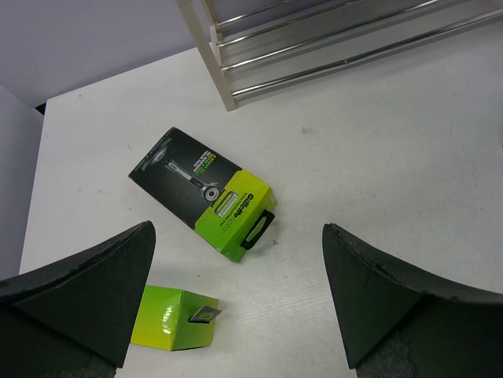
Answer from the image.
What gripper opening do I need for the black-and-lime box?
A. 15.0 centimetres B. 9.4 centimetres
B
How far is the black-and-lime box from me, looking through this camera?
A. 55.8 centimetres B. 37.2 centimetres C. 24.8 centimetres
B
